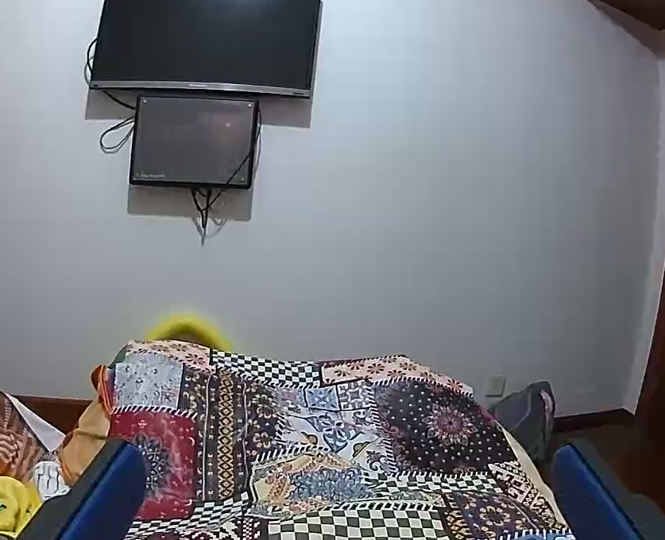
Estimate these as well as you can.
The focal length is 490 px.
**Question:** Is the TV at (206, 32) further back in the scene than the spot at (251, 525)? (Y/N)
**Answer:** Y

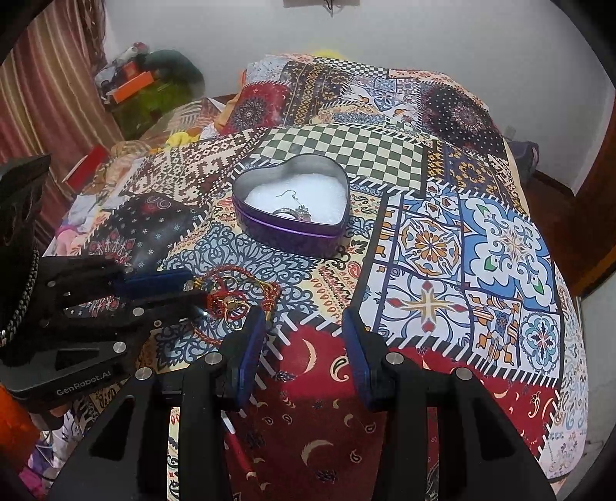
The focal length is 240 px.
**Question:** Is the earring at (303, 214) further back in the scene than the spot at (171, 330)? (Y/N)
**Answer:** Y

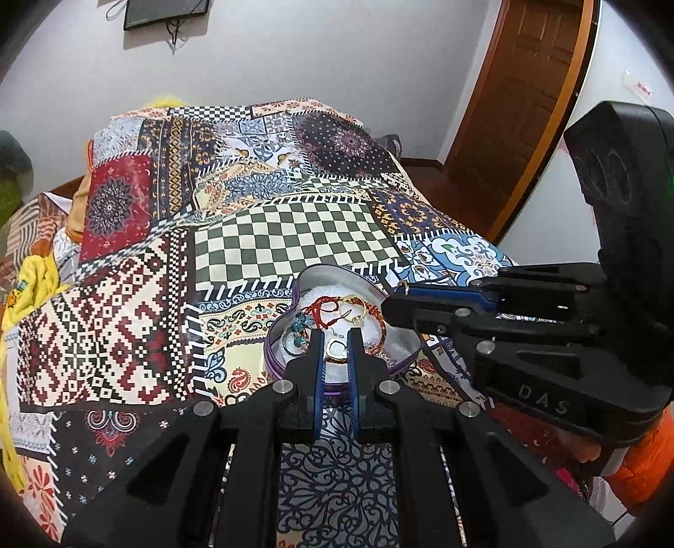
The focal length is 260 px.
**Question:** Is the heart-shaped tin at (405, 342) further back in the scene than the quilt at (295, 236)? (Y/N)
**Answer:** N

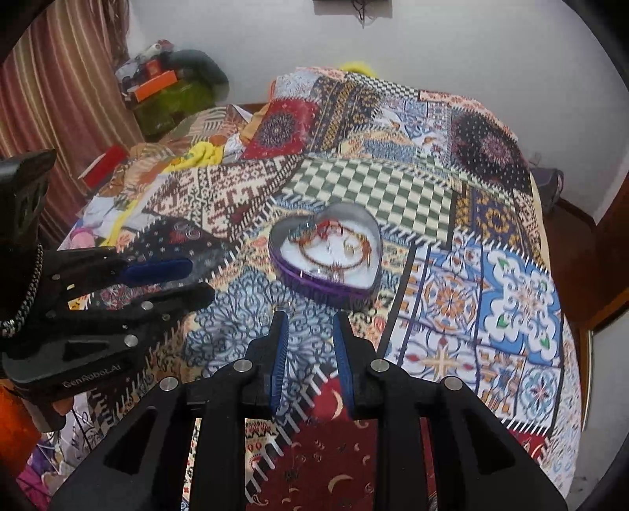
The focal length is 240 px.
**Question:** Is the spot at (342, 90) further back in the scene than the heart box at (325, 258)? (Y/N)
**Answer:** Y

